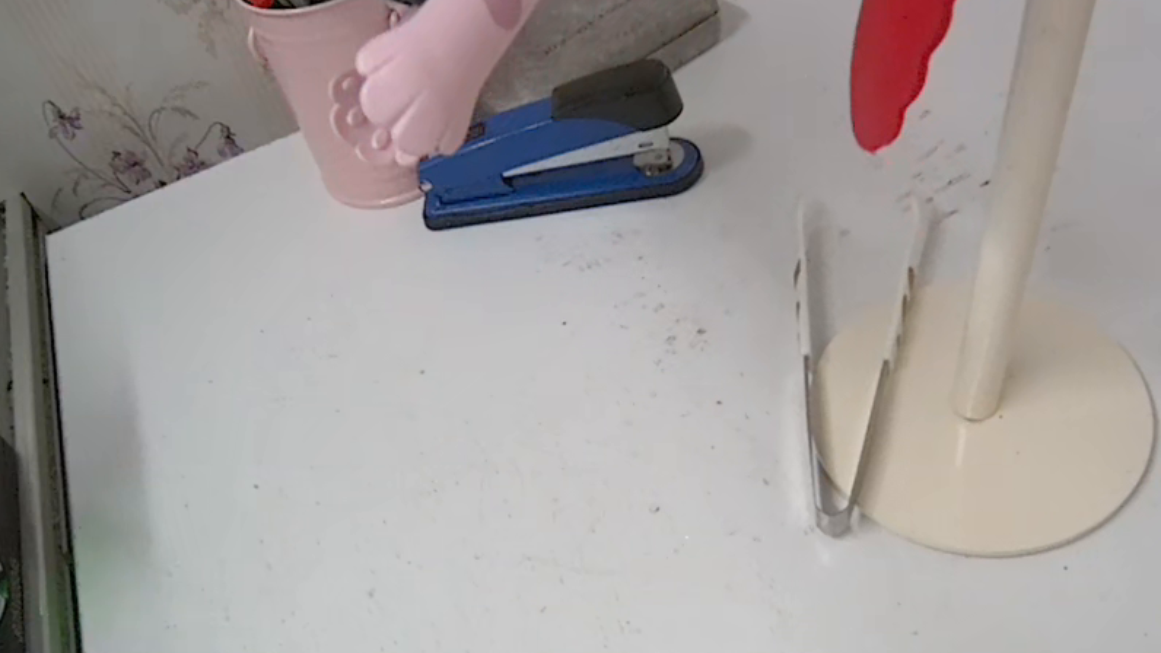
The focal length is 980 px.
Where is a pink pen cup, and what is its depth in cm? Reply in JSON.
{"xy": [304, 42], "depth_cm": 49.4}
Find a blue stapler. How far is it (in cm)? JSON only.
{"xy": [566, 152], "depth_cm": 53.0}
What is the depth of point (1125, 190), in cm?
49.1
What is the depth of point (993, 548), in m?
0.383
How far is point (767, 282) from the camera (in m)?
0.489
